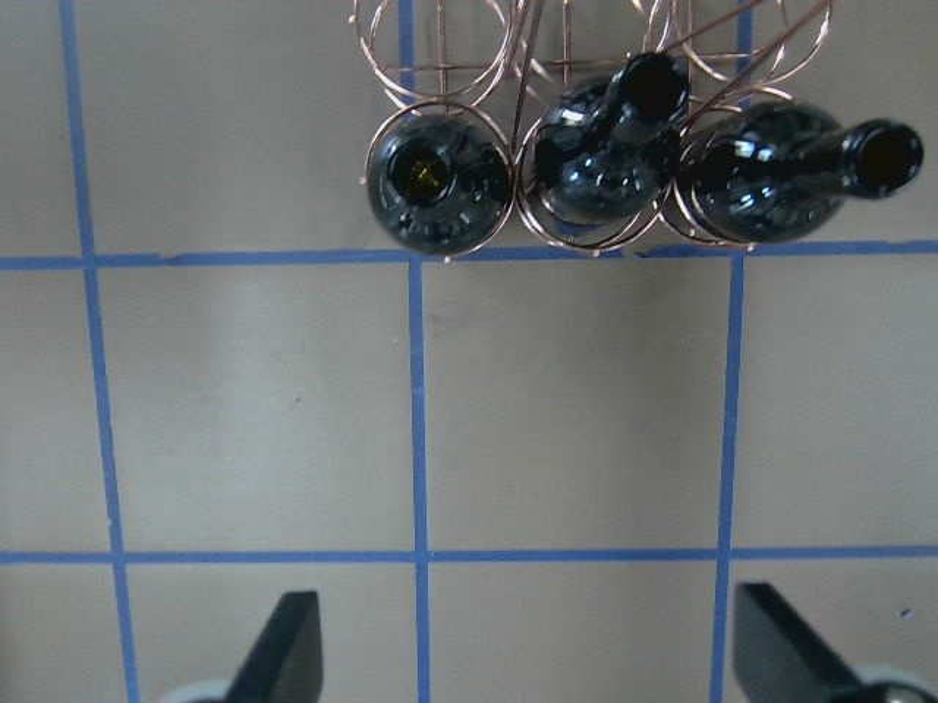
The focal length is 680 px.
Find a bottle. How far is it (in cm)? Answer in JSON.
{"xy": [773, 169], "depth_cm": 31.4}
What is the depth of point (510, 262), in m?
0.502
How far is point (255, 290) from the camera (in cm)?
50.9
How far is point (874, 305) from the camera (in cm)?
50.2
